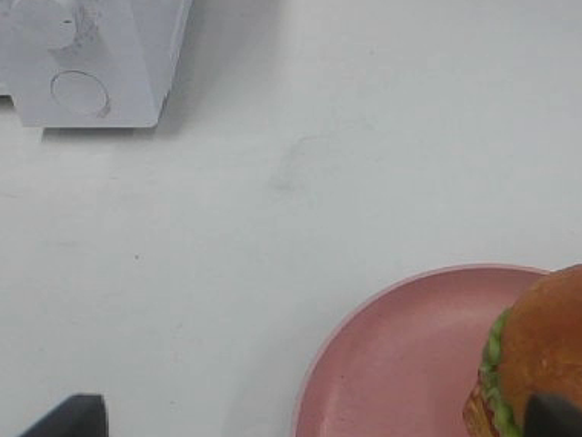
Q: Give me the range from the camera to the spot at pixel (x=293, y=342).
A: The camera is 418 millimeters from the spot at pixel (x=293, y=342).
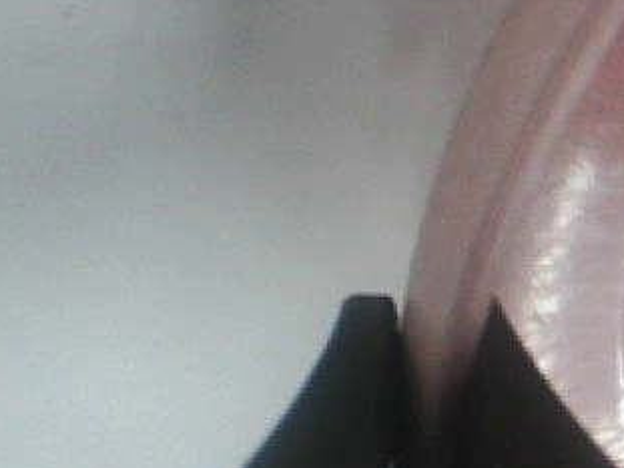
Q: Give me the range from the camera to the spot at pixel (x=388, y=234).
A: The camera is 163 millimeters from the spot at pixel (x=388, y=234).
